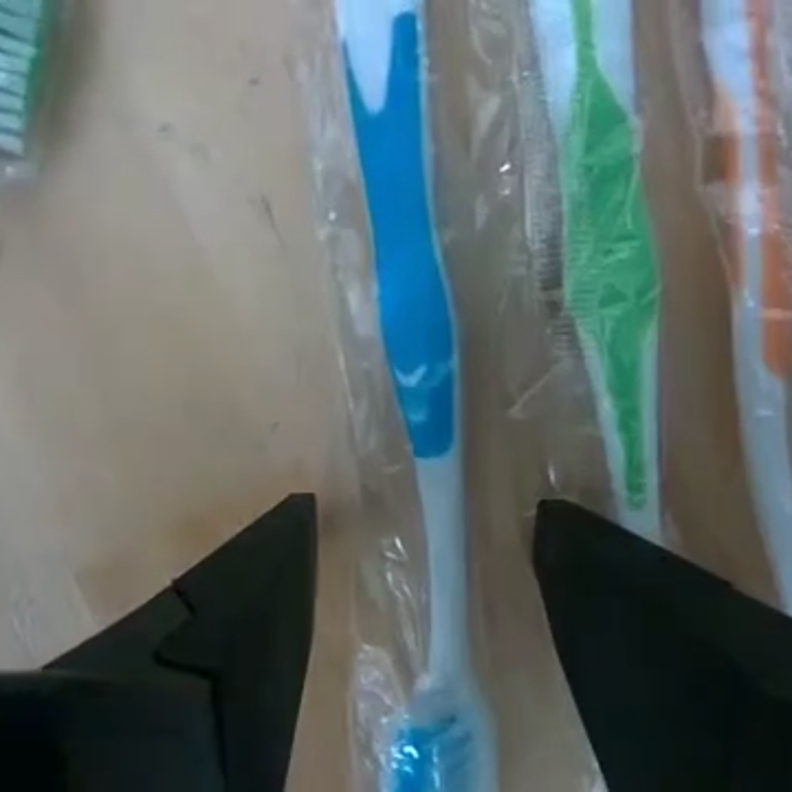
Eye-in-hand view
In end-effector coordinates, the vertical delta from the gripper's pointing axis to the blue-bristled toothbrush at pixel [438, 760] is 2.9 cm down.
